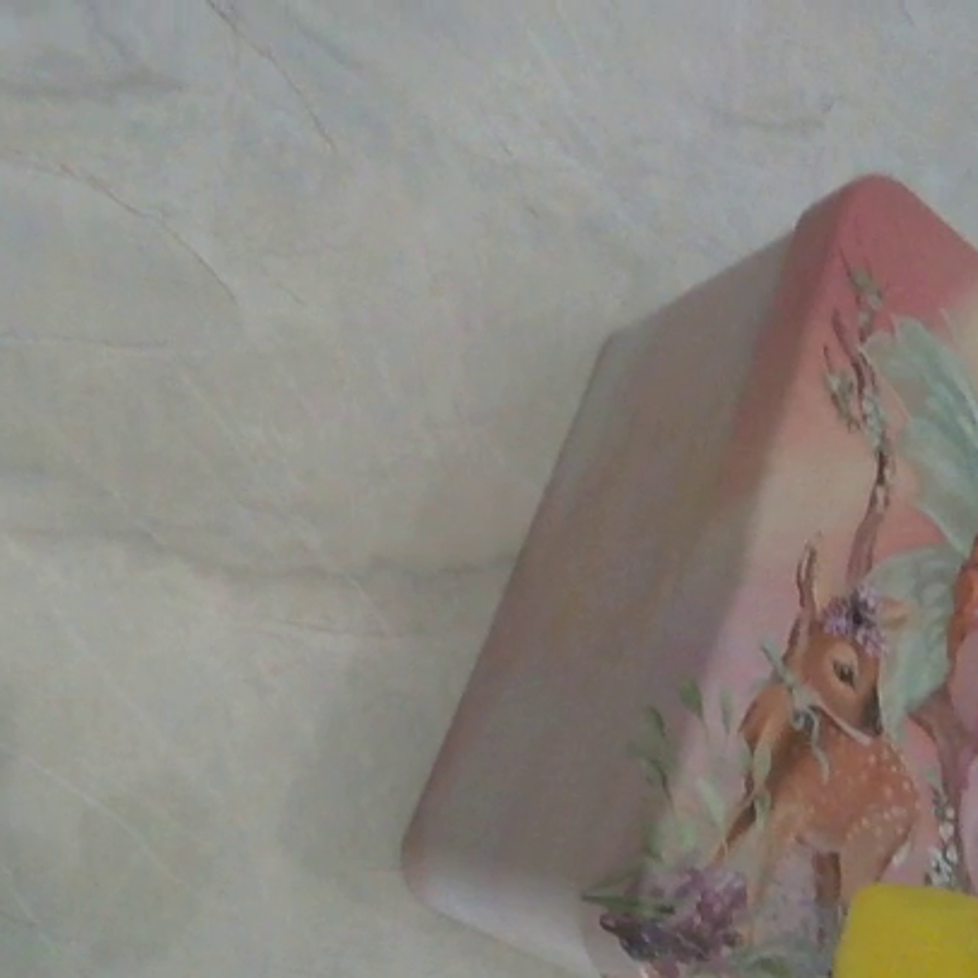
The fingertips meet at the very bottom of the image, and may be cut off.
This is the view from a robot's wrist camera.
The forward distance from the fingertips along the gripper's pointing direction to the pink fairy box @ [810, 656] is 79 millimetres.
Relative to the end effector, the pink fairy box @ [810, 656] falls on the right.
